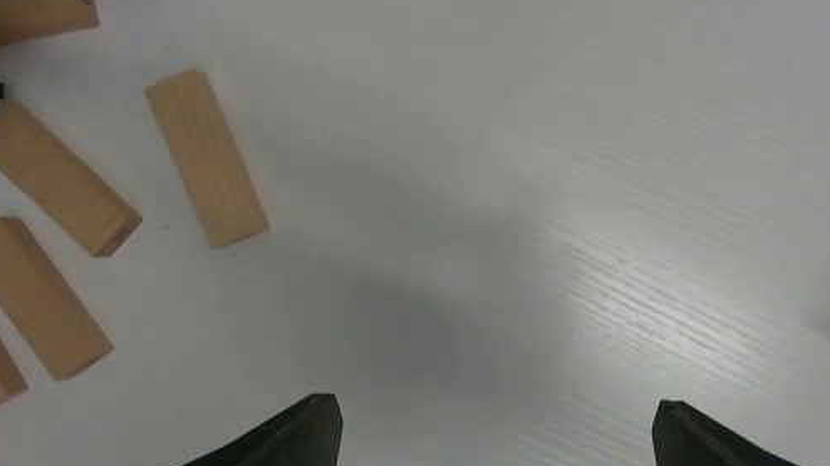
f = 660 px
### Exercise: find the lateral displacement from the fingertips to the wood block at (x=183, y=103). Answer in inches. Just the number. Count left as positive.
5.4

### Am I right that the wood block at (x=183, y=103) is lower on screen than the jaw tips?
no

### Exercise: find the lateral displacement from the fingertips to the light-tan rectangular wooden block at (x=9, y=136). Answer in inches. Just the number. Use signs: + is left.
8.6

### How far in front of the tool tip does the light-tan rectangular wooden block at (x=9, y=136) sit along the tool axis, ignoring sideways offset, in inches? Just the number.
7.0

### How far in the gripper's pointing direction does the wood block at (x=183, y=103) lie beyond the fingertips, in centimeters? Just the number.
18.1

